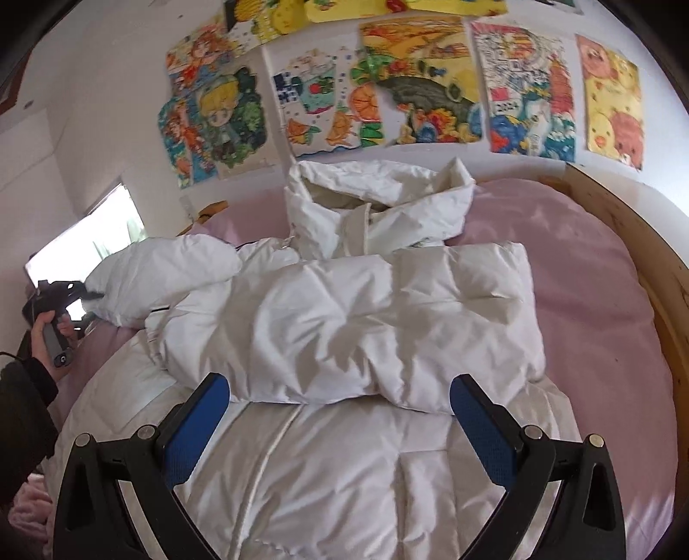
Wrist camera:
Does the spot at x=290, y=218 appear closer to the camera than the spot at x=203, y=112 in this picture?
Yes

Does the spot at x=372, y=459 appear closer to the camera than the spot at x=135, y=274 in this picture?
Yes

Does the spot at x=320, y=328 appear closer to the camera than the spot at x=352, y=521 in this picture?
No

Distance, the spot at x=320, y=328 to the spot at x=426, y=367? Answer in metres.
Straight line: 0.072 m.

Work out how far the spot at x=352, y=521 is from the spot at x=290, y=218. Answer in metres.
Around 0.402 m, point to point.

